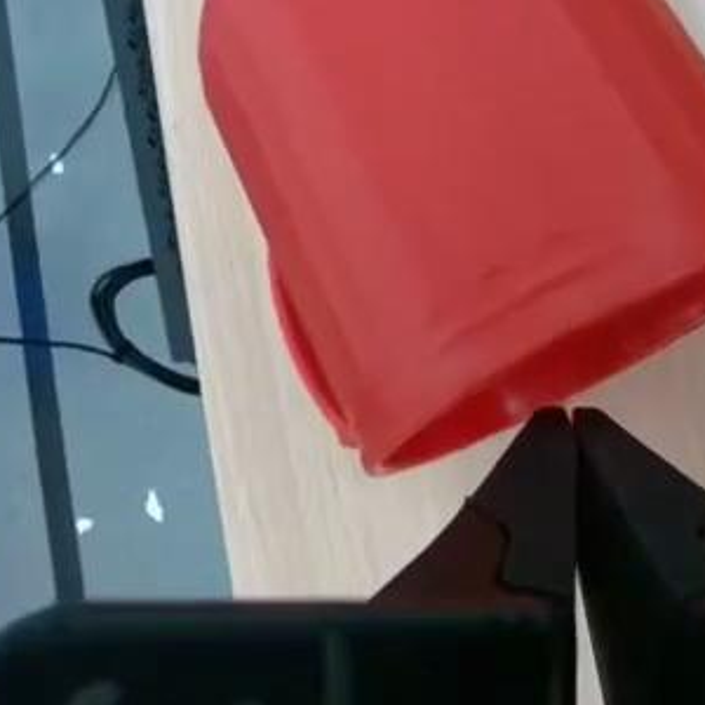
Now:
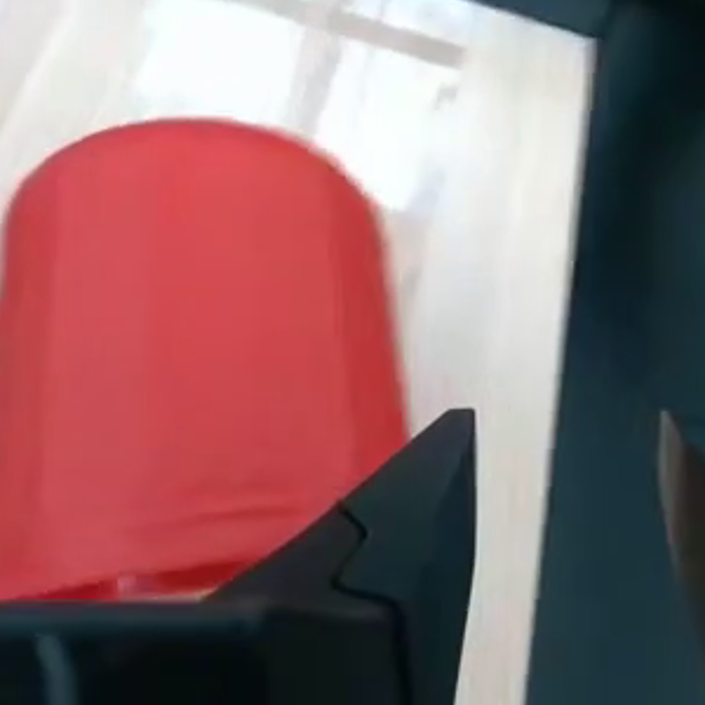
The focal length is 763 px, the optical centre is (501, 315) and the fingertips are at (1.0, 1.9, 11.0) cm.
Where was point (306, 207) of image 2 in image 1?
out of view
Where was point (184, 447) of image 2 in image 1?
[467, 234]
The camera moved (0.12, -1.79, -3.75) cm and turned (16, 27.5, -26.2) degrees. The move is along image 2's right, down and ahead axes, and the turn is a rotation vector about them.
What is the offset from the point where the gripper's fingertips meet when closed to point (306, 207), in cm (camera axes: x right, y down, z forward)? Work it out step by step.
Match in image 1: out of view, so can't triangulate
Depth by eye ~ 15.5 cm
Right of the camera = (x - centre x) * depth / focal length = (306 - 501) * 15.5 / 763 = -4.0 cm
Down from the camera = (y - centre y) * depth / focal length = (207 - 315) * 15.5 / 763 = -2.2 cm
From the fingertips = (right, down, depth) - fingertips = (-4.0, -2.2, 15.5) - (1.0, 1.9, 11.0) = (-5.0, -4.1, 4.5) cm
Is that point where the fingertips would close? no
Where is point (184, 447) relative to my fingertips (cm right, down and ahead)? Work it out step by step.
Match in image 1: (467, 234)
Lens distortion: small
Corrected for the turn = (467, 234) rotated by (-16, -27.5, 26.2) degrees = (66, 348)
Parallax in x = 66 - 184 = -118 px
Pixels from centre = 66 - 501 = -435 px
Depth = (focal length * move right - pixels from centre * move ahead) / parallax = (763 * 0.12 - (-435) * (-3.75)) / (-118) = (91.56 - 1631.25) / (-118) = -1539.69 / (-118) = 13.0 cm
Right of the camera = (x - centre x) * depth / focal length = (184 - 501) * 13.0 / 763 = -5.4 cm
Down from the camera = (y - centre y) * depth / focal length = (447 - 315) * 13.0 / 763 = 2.2 cm
From the fingertips = (right, down, depth) - fingertips = (-5.4, 2.2, 13.0) - (1.0, 1.9, 11.0) = (-6.4, 0.3, 2.0) cm
Is that point where the fingertips would close? no
